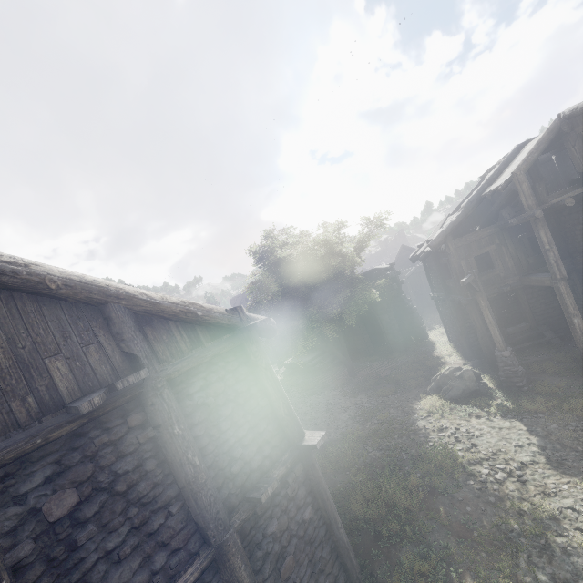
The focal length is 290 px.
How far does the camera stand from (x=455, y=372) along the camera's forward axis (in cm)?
1305

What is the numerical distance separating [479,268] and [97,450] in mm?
20749

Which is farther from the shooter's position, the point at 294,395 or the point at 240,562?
the point at 294,395

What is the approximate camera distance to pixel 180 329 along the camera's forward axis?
18.8ft

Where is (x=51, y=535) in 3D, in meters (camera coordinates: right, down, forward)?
(-2.93, 2.97, 3.56)

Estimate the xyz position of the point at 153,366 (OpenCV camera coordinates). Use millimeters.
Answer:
(-2341, 1275, 4945)

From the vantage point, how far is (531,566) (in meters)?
5.97

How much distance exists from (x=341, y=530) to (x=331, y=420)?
25.4 ft

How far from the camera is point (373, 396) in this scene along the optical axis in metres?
15.4

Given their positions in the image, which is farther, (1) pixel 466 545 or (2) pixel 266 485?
(1) pixel 466 545

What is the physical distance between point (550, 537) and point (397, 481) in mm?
3402

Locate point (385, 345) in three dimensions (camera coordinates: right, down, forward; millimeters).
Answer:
(8521, 4898, 26344)

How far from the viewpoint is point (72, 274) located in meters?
4.53

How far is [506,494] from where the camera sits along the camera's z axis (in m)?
7.47

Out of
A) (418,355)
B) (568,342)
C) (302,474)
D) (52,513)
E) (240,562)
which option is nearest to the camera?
(52,513)

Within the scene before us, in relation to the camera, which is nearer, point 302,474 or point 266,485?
point 266,485

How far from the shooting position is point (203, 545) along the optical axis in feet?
15.2

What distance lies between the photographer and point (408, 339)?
2527 cm

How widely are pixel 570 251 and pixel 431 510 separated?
1302 cm

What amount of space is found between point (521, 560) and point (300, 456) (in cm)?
502

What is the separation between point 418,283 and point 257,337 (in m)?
32.8

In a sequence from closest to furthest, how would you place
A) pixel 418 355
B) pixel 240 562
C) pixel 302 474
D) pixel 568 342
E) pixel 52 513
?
pixel 52 513 → pixel 240 562 → pixel 302 474 → pixel 568 342 → pixel 418 355

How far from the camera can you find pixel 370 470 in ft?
31.8
